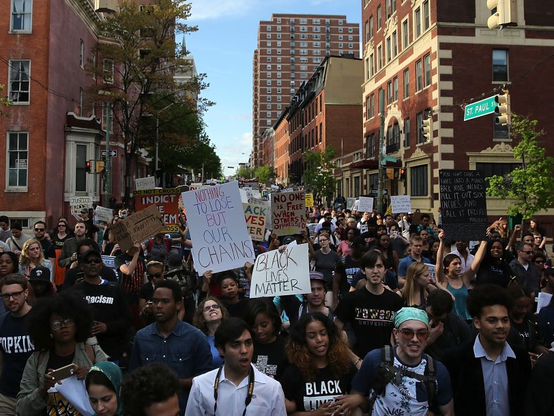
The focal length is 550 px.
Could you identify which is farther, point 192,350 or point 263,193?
point 263,193

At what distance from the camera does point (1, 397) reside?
4328mm

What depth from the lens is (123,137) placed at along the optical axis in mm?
40962

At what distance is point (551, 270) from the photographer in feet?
24.6

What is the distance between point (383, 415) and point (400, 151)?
36.8 meters

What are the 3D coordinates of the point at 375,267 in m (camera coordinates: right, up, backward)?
(1.05, -0.64, -6.00)

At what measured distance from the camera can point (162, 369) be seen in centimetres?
295

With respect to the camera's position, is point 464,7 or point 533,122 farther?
point 464,7

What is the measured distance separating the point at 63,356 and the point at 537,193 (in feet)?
83.4

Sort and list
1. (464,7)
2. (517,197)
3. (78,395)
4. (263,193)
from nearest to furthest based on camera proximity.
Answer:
(78,395) → (517,197) → (464,7) → (263,193)

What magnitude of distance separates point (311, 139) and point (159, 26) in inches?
1566

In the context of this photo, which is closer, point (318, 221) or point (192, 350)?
point (192, 350)

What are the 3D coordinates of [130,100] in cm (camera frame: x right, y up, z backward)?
(-1005, 736, -3769)

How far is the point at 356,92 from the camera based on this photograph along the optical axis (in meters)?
62.5

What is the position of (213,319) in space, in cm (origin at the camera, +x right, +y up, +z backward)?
(-61, -107, -529)

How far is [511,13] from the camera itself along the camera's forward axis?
28.3 feet

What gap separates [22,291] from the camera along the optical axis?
4711 millimetres

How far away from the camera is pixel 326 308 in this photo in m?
6.42

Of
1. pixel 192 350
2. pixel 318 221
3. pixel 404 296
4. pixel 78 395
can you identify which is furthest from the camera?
pixel 318 221

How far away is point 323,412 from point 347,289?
4834mm

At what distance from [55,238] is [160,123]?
30.9 metres

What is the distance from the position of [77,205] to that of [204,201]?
987 cm

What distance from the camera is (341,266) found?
8.62 m
